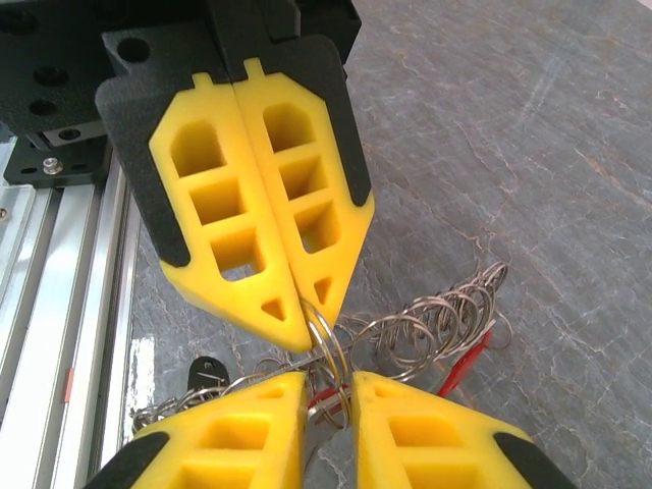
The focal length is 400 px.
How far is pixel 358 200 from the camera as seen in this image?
0.097 metres

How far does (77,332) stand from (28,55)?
7.90 inches

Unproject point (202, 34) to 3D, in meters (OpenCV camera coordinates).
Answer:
(-0.028, -0.045, 0.086)

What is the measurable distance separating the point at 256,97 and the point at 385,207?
23.3 cm

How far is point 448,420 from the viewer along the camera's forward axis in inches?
2.73

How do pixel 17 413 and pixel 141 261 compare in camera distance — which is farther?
pixel 141 261

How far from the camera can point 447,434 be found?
0.229 ft

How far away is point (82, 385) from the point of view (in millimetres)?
218

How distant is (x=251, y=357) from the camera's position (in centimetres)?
23.2

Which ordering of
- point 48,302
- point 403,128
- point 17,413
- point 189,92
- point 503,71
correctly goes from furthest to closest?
point 503,71 → point 403,128 → point 48,302 → point 17,413 → point 189,92

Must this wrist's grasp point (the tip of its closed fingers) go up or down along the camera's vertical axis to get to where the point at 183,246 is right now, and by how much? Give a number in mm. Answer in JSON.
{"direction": "up", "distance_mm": 34}

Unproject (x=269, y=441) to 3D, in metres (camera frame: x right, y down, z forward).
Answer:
(-0.010, 0.032, 0.062)

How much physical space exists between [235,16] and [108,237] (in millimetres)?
239

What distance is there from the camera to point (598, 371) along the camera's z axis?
0.792 feet

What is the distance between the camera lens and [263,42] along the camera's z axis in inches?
3.40

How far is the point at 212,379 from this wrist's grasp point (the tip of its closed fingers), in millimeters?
147

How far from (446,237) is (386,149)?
0.344 feet

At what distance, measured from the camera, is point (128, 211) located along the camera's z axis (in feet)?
0.966

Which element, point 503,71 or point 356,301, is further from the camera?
point 503,71

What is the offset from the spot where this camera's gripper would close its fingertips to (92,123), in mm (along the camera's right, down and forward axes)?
(-64, -67, 12)

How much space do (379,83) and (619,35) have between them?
0.376 m

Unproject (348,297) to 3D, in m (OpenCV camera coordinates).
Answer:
(0.012, 0.037, 0.260)

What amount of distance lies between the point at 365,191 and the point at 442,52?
445 millimetres

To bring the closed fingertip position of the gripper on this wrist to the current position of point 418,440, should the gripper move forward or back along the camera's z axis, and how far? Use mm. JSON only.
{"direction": "back", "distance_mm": 20}

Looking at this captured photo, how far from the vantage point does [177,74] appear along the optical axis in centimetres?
8.2

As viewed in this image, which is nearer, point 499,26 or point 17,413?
point 17,413

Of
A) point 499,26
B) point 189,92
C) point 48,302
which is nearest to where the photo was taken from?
point 189,92
